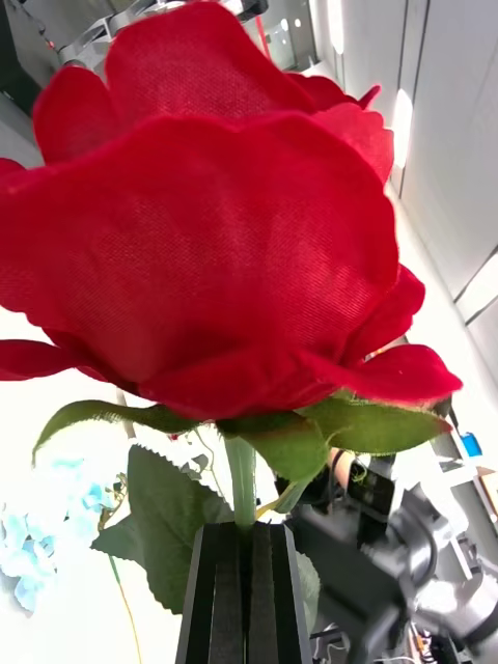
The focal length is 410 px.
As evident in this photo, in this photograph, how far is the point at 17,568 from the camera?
0.35 m

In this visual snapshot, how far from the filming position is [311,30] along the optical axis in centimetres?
580.9

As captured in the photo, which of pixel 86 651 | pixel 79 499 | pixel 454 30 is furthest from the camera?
pixel 454 30

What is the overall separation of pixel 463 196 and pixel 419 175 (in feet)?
2.81

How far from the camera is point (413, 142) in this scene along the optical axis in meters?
4.76

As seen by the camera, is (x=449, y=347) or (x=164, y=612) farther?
(x=449, y=347)

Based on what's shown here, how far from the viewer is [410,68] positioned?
13.799ft

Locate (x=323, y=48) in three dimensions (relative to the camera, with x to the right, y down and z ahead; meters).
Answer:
(1.145, -4.270, 6.042)

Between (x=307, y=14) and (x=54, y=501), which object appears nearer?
(x=54, y=501)

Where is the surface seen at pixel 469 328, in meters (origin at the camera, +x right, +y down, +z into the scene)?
(2.844, -0.049, 5.168)

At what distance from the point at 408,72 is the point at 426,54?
42.5 centimetres

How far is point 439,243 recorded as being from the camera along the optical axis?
16.726ft

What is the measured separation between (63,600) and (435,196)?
5.34 metres

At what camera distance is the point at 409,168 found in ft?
16.66

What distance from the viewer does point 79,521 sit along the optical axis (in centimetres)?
43.6

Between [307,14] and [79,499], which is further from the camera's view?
[307,14]

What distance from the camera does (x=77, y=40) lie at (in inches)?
89.59

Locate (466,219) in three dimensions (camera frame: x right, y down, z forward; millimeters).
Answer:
(2364, -1217, 4349)

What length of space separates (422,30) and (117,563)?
15.976 feet

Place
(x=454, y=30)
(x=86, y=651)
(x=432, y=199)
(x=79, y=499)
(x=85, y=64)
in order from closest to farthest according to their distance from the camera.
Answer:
(x=86, y=651)
(x=79, y=499)
(x=85, y=64)
(x=454, y=30)
(x=432, y=199)

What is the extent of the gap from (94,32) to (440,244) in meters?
4.37

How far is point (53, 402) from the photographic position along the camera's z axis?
1.553 ft

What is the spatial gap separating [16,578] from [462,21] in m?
4.45
